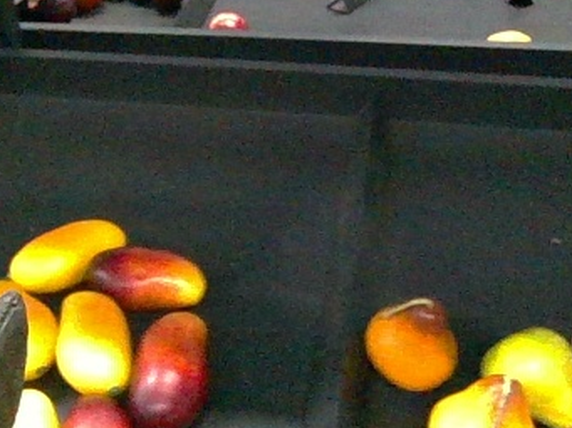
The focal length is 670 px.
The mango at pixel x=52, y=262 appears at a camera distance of 66.7 cm.
